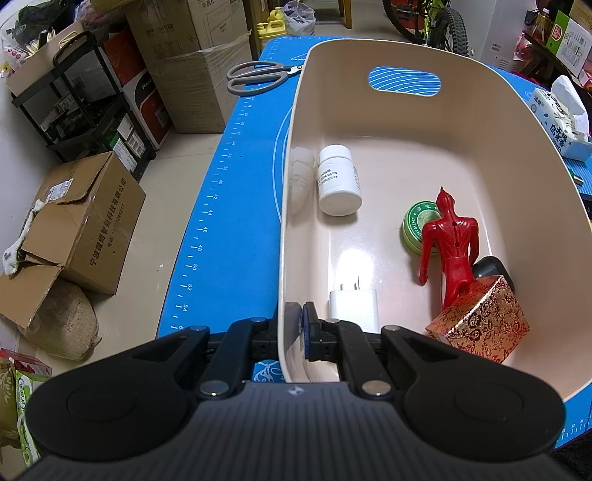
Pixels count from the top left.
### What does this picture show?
It shows a robot gripper's view into a cream-coloured bin of small objects, set on a blue mat in a cluttered room.

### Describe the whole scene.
A large cream-coloured bin holding several small items sits on a blue mat printed with white markings, with a black gripper in the foreground. A pair of scissors lies on the mat beside the bin. Cardboard boxes, a black shelf and part of a bicycle can be seen around the work area.

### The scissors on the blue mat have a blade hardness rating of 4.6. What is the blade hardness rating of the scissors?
The scissors have a blade hardness rating of 4.6.

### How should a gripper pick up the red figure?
Grip it gently around the torso and lift slowly, so that its thin arms don't catch or bend.

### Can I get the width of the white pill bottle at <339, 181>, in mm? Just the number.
36

